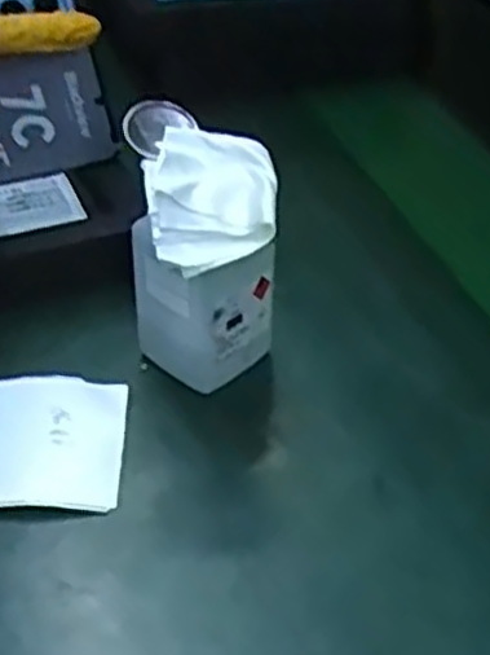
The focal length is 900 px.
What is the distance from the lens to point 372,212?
22.42 inches

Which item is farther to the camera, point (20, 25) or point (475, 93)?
point (475, 93)

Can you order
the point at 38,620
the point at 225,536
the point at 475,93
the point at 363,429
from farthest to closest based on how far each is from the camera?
1. the point at 475,93
2. the point at 363,429
3. the point at 225,536
4. the point at 38,620

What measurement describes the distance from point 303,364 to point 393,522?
0.109 m

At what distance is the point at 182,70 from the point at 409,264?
23.3 centimetres

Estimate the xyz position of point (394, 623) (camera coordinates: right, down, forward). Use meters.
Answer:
(0.060, 0.118, 0.350)

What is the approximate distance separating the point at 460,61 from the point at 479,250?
0.336m

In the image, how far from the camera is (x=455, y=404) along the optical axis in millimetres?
456

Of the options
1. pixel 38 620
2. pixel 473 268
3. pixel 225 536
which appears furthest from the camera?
pixel 473 268

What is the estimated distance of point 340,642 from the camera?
0.345m

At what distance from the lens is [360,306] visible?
1.677ft

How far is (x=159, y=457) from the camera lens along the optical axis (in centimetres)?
42.1

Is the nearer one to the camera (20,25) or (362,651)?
(362,651)

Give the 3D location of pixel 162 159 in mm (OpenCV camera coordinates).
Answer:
(-34, -69, 390)

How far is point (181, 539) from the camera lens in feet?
1.249

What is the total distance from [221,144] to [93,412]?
0.457ft

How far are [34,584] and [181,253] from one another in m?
0.149

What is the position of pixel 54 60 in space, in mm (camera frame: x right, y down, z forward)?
(-96, -134, 478)

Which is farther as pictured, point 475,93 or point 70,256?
point 475,93

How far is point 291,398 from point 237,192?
11.8 cm

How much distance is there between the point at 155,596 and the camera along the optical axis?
0.356 m

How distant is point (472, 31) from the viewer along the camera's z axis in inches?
31.60

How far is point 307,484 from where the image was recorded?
40.9 cm
